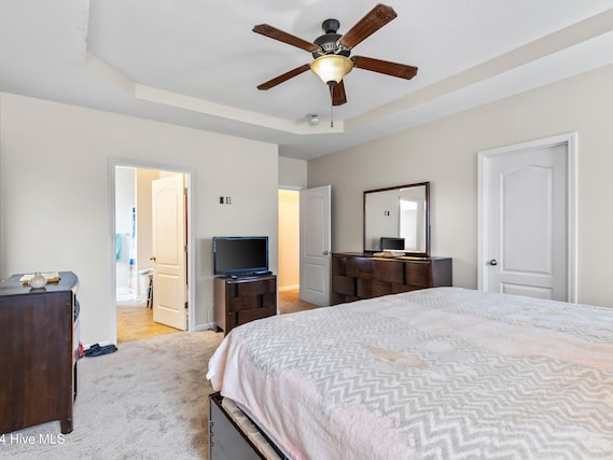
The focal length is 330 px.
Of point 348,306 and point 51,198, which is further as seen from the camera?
point 51,198

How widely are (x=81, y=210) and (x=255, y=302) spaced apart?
214 cm

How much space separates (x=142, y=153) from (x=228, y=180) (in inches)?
42.6

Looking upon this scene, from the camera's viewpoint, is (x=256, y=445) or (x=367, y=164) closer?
(x=256, y=445)

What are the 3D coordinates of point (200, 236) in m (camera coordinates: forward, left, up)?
(4.27, 1.35, -0.08)

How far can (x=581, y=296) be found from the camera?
2762mm

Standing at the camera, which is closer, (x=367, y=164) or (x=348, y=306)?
(x=348, y=306)

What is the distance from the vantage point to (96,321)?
3.56 metres

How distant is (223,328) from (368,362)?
3.15m

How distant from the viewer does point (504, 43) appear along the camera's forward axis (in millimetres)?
2573

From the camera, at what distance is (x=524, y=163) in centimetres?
317

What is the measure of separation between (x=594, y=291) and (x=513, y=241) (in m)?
0.76

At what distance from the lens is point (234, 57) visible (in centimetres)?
278

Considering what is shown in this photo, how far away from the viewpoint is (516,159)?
3229mm

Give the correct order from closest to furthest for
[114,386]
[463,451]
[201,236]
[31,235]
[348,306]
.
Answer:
[463,451] → [348,306] → [114,386] → [31,235] → [201,236]

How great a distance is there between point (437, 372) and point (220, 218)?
148 inches

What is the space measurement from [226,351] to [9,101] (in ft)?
11.0

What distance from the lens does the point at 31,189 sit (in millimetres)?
3245

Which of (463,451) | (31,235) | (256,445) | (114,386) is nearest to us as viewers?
(463,451)

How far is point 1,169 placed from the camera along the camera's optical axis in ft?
10.2

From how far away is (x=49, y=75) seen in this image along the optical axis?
2800 millimetres

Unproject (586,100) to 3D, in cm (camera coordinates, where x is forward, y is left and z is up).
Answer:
(273, -233, 108)

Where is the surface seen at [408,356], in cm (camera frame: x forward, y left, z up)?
(124, -38, -47)
